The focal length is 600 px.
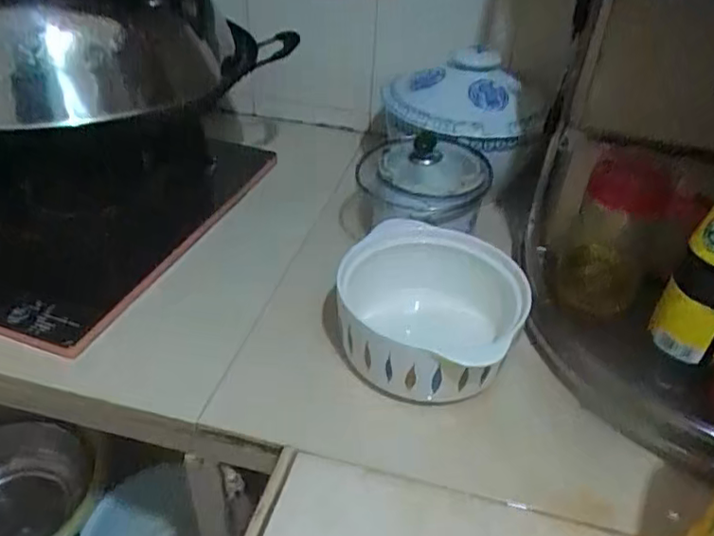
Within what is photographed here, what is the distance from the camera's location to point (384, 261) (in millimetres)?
600

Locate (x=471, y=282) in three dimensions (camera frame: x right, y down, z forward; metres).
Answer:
(0.115, 0.015, 0.608)

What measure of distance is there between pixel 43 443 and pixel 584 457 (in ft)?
3.184

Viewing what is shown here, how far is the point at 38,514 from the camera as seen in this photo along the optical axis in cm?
114.5

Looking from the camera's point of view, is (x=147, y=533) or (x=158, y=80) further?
(x=147, y=533)

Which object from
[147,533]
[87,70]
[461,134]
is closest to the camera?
[87,70]

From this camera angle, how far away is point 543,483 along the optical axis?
0.514m

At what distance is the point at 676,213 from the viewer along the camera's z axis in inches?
22.97

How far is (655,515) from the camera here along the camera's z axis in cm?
48.3

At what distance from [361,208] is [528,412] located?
1.099 ft

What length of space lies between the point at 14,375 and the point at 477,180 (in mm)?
479

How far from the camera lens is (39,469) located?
3.644ft

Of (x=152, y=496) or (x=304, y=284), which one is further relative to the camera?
(x=152, y=496)

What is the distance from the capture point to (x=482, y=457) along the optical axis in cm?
52.6

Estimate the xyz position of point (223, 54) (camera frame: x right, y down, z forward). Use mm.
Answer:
(-140, -223, 632)

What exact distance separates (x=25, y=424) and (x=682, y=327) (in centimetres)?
108.5

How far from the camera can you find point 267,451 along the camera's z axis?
1.686 feet

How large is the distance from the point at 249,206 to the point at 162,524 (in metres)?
0.611

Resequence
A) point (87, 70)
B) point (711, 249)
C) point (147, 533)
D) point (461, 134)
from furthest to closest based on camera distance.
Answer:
point (147, 533)
point (461, 134)
point (87, 70)
point (711, 249)

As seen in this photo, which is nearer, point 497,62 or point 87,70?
point 87,70

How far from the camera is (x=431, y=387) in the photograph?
508 millimetres

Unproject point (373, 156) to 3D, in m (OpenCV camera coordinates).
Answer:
(0.018, -0.120, 0.652)

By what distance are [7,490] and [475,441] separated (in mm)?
1028
